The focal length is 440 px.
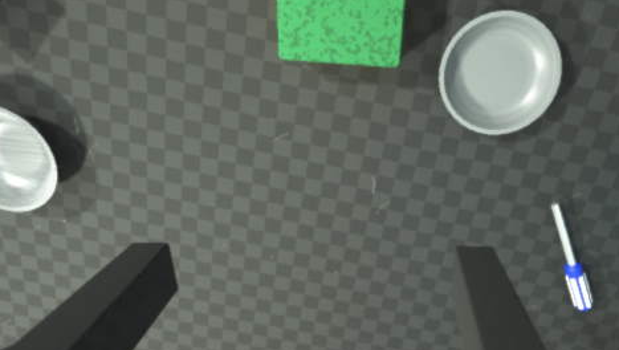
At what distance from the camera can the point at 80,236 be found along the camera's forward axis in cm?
38.4

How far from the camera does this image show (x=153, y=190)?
35.6 centimetres

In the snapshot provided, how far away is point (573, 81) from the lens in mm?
268

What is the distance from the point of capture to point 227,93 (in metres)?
0.317

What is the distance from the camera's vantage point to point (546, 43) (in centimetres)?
25.2

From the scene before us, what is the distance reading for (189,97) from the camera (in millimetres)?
323

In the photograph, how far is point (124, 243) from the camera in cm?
37.9
